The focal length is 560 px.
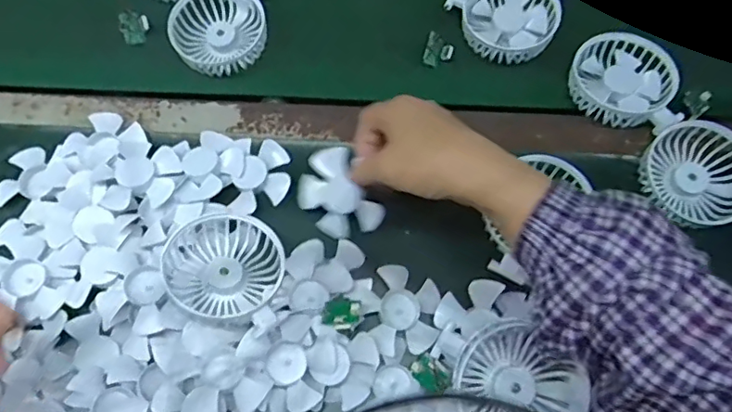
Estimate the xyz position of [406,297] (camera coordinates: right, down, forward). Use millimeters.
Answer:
(32, 74, 453)

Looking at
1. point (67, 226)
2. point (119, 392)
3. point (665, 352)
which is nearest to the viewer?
point (665, 352)

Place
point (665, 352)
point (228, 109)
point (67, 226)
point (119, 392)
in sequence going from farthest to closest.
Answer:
1. point (228, 109)
2. point (67, 226)
3. point (119, 392)
4. point (665, 352)

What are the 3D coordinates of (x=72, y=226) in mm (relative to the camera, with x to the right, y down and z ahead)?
(-240, 17, 460)

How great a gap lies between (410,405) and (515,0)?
0.385m

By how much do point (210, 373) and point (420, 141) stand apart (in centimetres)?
22.6

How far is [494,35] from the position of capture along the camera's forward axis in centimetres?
53.8

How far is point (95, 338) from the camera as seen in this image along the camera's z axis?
0.437 meters

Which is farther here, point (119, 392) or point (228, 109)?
point (228, 109)

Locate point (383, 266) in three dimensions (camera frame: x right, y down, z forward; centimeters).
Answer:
(1.4, 5.0, 45.9)

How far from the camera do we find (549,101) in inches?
20.76

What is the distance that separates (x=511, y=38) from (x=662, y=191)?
0.195 meters

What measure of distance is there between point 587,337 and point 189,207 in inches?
12.49

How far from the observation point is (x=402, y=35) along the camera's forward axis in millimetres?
551

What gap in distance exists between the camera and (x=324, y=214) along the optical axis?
0.467m

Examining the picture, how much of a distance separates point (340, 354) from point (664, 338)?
0.221m

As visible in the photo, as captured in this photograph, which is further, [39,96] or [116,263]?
[39,96]

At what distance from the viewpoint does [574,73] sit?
520 mm

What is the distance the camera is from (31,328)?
44.5 cm

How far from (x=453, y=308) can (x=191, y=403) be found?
0.678ft

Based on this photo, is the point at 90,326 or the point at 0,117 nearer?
the point at 90,326

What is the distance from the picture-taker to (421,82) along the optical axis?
0.549 metres

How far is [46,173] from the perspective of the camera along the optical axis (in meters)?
0.493
